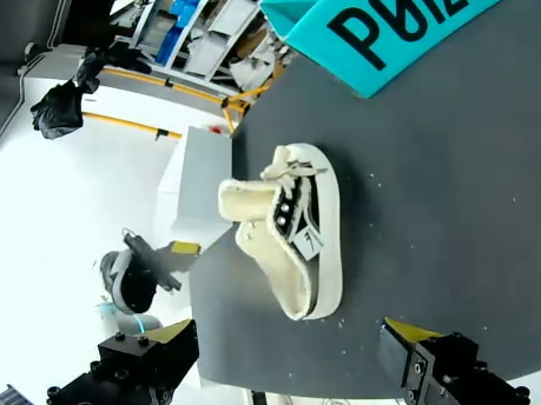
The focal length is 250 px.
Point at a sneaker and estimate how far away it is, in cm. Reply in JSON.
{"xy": [291, 234], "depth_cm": 29.5}
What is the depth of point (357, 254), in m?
0.30
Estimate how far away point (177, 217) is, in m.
0.51
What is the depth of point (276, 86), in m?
0.53
